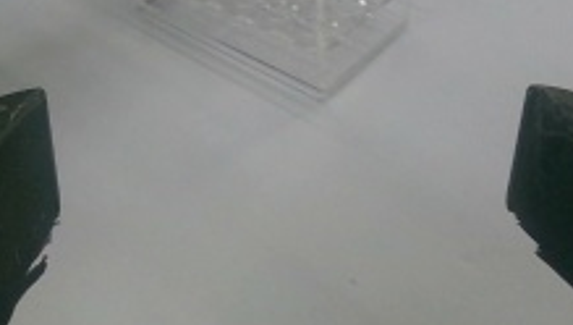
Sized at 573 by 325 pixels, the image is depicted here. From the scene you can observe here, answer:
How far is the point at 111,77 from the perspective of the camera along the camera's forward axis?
0.32 metres

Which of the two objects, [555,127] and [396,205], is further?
[396,205]

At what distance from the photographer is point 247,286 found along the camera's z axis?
8.99 inches

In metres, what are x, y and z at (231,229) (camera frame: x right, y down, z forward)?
(-0.024, 0.028, 0.246)

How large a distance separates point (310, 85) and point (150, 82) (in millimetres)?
89

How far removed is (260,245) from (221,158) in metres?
0.05

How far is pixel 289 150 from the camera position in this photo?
276 mm

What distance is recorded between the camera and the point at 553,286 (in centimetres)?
22.5

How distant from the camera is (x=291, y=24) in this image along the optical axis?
0.913ft

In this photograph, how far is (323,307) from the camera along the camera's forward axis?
8.74 inches

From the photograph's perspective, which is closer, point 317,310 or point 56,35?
point 317,310

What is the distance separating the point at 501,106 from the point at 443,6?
8.9 centimetres

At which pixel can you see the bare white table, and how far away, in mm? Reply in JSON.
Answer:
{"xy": [317, 310], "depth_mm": 221}

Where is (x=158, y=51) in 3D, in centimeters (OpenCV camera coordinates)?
(-7.7, -6.6, 33.1)

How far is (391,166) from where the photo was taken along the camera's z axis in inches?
10.49

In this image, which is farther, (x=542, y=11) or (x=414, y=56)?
(x=542, y=11)

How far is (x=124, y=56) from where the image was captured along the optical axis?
33.0 centimetres

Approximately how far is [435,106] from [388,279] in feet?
0.34
